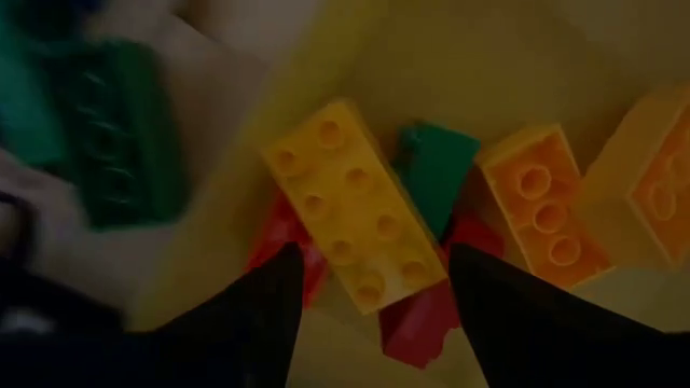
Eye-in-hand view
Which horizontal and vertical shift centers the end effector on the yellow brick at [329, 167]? Left 1.6 centimeters, up 2.7 centimeters
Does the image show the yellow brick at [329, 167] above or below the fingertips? Above
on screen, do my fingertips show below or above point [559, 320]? Above
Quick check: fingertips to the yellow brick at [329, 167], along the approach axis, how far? 0.7 centimeters
